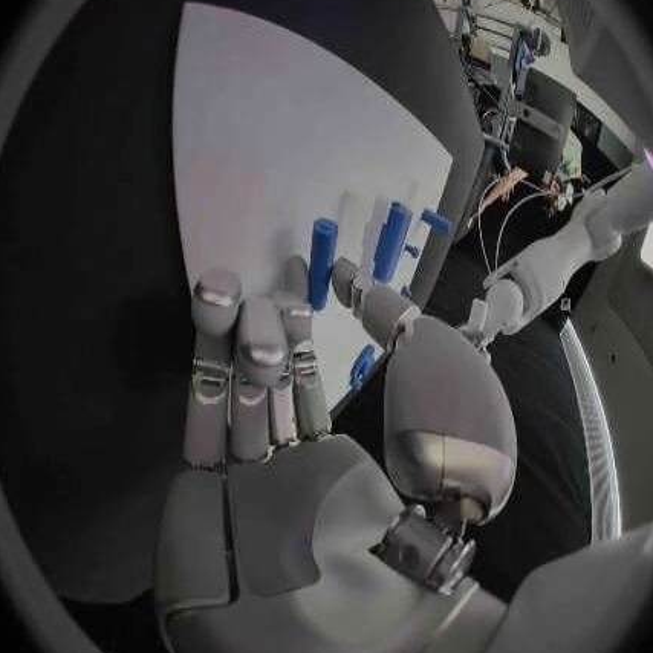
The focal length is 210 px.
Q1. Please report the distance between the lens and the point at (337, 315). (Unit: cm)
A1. 21.8 centimetres

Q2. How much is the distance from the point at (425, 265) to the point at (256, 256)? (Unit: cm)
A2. 43.7 centimetres

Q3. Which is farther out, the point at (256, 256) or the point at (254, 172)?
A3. The point at (256, 256)

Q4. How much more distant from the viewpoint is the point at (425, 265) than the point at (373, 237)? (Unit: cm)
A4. 24.6 centimetres

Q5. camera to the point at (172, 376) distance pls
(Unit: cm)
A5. 10.9 centimetres

